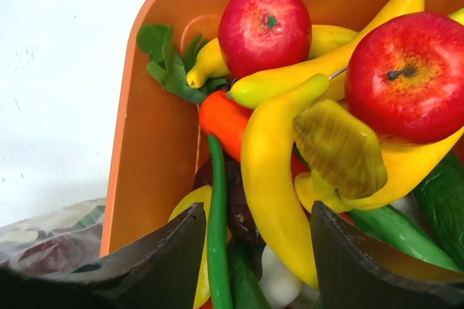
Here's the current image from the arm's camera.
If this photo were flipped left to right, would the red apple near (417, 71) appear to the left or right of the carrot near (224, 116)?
left
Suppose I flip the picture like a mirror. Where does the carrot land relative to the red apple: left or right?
right
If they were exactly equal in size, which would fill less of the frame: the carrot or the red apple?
the carrot
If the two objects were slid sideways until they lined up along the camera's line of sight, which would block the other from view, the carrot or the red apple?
the red apple
